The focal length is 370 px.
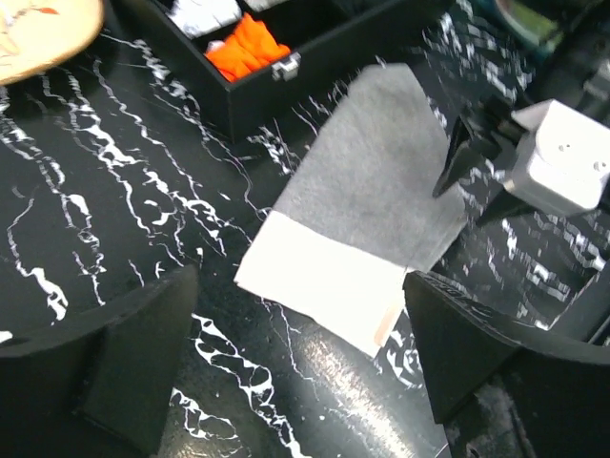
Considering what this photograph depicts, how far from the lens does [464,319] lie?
0.09 metres

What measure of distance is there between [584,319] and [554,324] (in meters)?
0.04

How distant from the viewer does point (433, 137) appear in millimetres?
417

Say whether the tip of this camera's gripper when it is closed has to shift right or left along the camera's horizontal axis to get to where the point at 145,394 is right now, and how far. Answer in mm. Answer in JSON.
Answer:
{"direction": "left", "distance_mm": 43}

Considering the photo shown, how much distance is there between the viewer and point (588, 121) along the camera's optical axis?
188mm

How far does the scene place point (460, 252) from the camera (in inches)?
14.44

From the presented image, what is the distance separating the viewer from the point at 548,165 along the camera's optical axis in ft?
0.62

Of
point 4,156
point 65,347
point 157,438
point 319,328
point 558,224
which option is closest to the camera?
point 65,347

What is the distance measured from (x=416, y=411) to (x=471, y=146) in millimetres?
216

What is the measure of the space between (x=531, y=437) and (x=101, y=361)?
0.09 meters

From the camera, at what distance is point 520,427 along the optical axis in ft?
0.23

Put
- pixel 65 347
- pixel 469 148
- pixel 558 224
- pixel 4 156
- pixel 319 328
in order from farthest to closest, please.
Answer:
1. pixel 558 224
2. pixel 4 156
3. pixel 319 328
4. pixel 469 148
5. pixel 65 347

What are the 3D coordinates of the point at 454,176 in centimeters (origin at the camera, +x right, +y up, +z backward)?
(12.5, 4.7, -31.2)

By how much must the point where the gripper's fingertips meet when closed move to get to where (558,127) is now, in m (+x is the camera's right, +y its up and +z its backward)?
(0.131, 0.073, -0.040)

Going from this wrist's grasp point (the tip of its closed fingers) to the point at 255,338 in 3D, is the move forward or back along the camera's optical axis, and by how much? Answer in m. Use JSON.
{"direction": "forward", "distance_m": 0.165}

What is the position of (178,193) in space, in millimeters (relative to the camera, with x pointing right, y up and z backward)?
(-122, 38, -356)

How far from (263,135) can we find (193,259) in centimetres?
15.0

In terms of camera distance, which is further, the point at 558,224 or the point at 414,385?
the point at 558,224

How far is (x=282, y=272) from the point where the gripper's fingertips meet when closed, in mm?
189

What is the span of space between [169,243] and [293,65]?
0.20 m

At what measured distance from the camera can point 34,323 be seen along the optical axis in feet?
0.98

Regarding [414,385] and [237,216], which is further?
[237,216]

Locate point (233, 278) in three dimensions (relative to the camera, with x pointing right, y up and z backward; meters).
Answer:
(-0.065, -0.041, -0.331)

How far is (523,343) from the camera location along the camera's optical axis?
0.256ft

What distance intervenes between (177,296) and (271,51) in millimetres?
308

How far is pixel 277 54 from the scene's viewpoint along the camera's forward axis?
36.1cm

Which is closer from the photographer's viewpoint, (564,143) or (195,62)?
(564,143)
